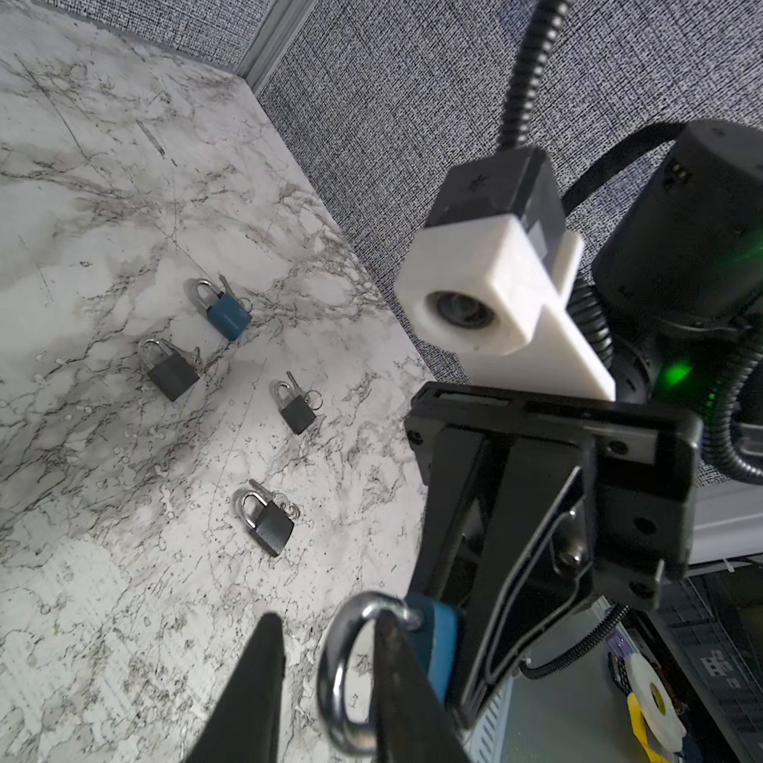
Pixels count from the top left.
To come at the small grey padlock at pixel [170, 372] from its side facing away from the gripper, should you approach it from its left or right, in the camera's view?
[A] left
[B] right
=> A
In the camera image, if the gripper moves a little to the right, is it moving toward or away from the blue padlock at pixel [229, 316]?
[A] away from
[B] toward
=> A
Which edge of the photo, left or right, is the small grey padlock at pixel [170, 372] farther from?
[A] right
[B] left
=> A
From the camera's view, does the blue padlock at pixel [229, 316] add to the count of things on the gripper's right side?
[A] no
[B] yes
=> A
